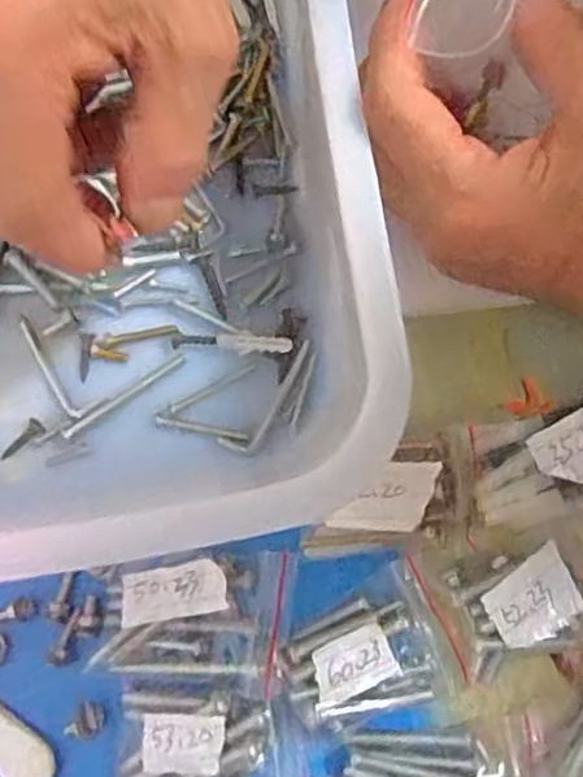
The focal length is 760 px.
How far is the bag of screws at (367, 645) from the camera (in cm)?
25.7
